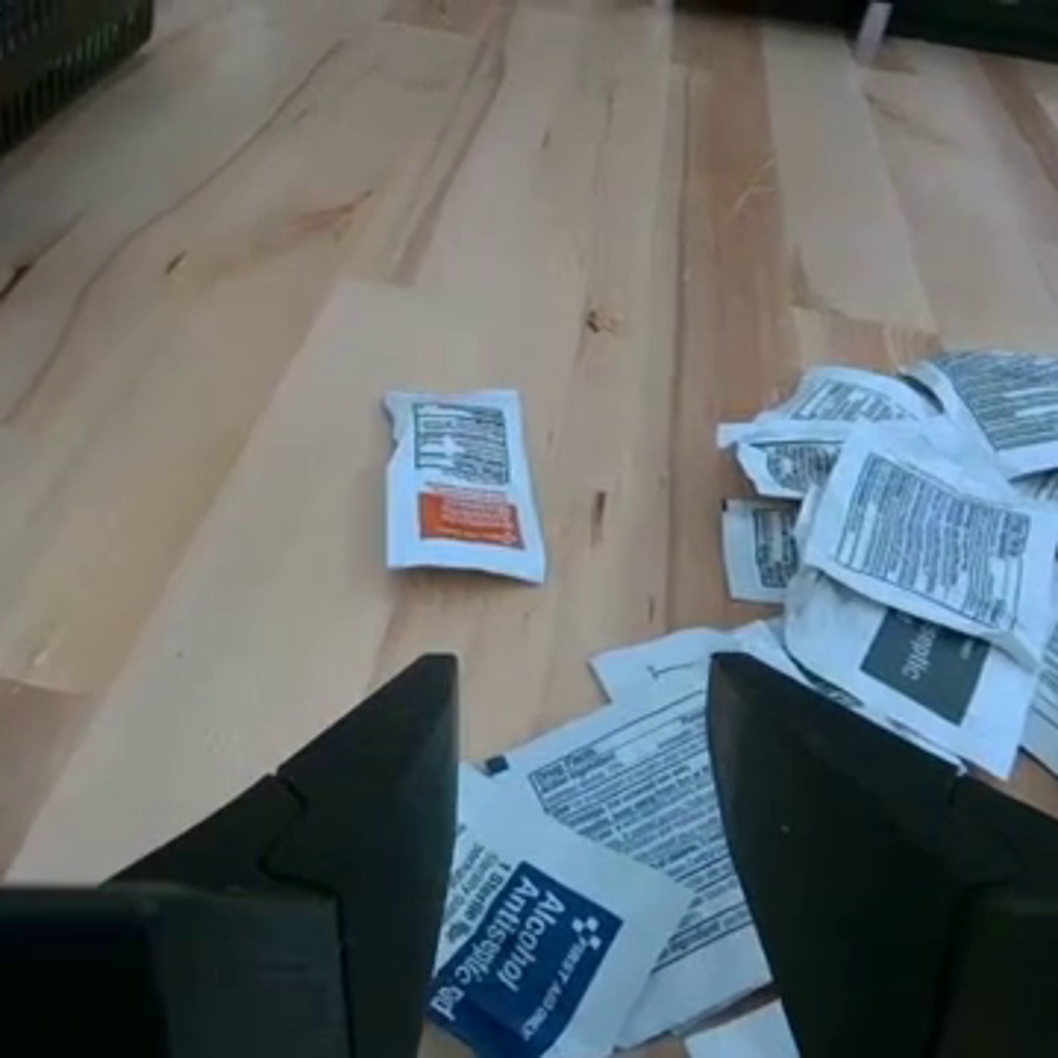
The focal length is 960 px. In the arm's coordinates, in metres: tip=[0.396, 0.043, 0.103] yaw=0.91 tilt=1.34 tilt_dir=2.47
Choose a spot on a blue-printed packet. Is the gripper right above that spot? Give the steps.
Blue-printed packet: pixel (542, 938)
Going straight down, the gripper lands at: (556, 956)
Error right in the image ≈ -0.002 m
Error up in the image ≈ 0.004 m
Image right, in the arm's axes = (cos(yaw), sin(yaw)) = (cos(0.91), sin(0.91)) = (0.614, 0.790)
Image up, in the arm's axes = (-sin(yaw), cos(yaw)) = (-0.790, 0.614)
Move = error right · image right + error up · image up = -0.002 · (0.614, 0.790) + 0.004 · (-0.790, 0.614) = (-0.004, 0.001) m
New position = tip + move = (0.396, 0.043) + (-0.004, 0.001) = (0.392, 0.044) m
Distance to move = √((-0.004)² + 0.001²) = 0.004 m
Lined up (within 0.02 m)? 0.004 < 0.02, so yes
